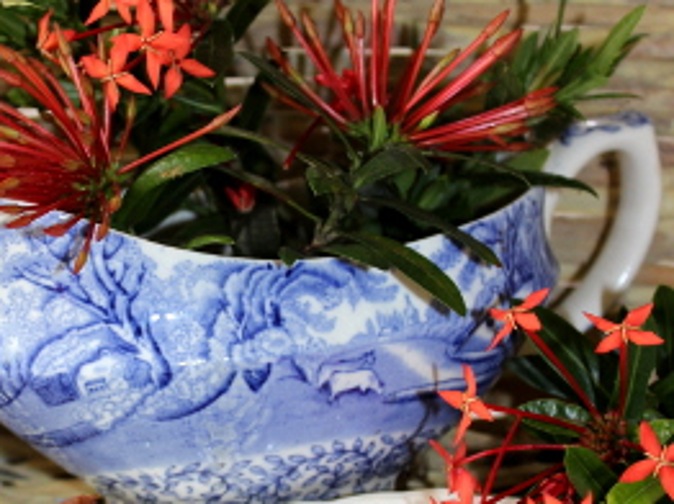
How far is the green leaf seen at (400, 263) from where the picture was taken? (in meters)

I'd estimate 0.442 m.

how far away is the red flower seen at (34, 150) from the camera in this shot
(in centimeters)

About 42.9 cm from the camera.

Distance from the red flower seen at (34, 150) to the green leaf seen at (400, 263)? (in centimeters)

8.7 cm

